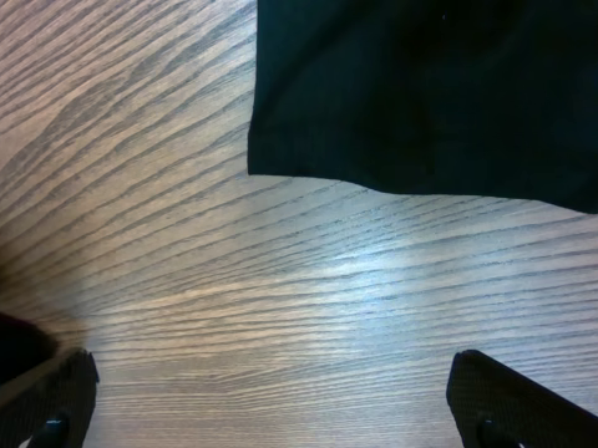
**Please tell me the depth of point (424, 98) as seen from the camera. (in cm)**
15 cm.

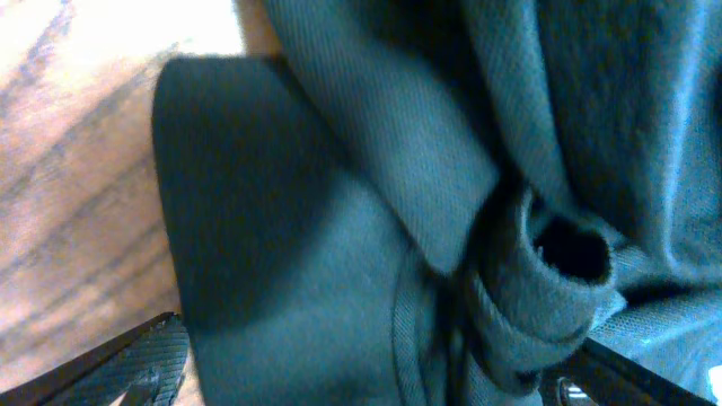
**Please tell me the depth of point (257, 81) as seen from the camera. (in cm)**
9 cm.

